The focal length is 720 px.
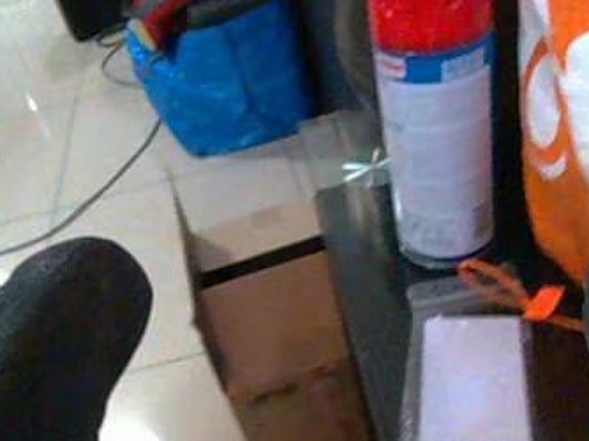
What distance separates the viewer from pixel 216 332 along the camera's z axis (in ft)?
2.843

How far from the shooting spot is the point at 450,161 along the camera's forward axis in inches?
14.61

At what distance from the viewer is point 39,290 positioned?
80mm

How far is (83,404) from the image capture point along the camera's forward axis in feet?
0.266

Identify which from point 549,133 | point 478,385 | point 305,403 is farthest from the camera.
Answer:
point 305,403

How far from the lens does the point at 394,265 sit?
1.424 feet

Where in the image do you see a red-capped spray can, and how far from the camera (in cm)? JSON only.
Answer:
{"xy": [436, 85], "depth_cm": 34.4}

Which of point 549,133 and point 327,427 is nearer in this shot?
point 549,133

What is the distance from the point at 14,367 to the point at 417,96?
0.992 ft

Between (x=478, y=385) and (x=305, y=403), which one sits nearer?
(x=478, y=385)

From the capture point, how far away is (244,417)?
846mm

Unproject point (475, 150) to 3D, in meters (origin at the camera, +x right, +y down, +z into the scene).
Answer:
(0.092, -0.035, 0.367)

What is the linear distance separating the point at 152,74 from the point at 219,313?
0.731 meters

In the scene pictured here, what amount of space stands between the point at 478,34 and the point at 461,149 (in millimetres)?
60

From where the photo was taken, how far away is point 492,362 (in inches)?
14.34

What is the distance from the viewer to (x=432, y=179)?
14.94 inches

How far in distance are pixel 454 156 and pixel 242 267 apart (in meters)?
0.607

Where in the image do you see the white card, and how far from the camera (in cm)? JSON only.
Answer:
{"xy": [473, 380], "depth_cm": 35.8}

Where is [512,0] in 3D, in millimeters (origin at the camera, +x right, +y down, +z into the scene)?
(103, -104, 342)
